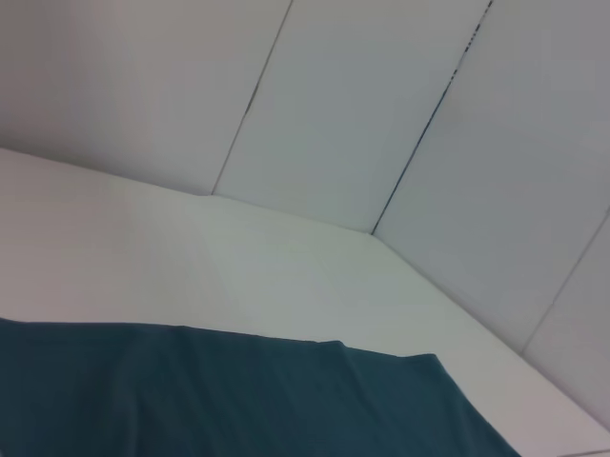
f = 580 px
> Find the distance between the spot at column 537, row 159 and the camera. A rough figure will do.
96 cm
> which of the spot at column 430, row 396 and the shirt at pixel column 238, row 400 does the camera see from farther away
the spot at column 430, row 396
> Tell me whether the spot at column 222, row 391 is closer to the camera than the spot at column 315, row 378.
yep
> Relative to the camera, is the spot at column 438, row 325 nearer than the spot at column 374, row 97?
yep
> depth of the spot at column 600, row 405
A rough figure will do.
82 cm
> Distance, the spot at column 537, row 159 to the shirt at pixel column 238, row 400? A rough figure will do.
69 cm
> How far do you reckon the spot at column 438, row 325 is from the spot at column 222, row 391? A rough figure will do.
48 cm
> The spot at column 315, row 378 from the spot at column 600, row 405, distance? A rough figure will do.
49 cm
